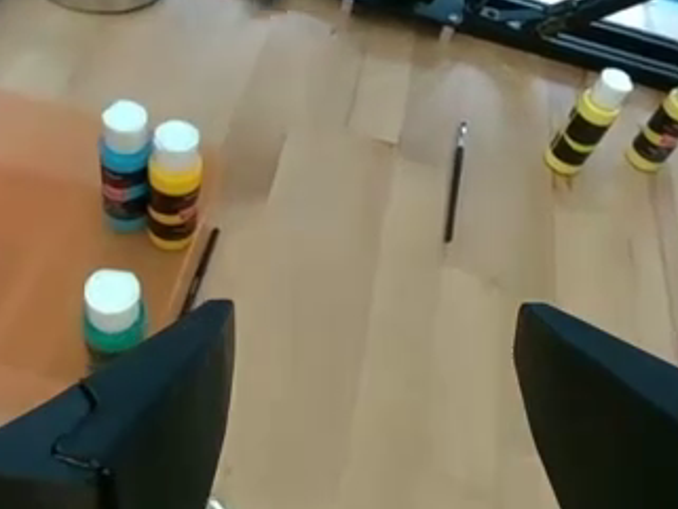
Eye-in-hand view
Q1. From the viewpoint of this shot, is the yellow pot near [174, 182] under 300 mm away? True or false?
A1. false

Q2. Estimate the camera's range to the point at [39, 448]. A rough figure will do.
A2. about 61 mm

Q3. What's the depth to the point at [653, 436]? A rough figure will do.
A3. about 73 mm

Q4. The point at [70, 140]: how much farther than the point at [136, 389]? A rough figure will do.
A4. about 389 mm

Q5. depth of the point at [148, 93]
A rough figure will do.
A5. about 560 mm

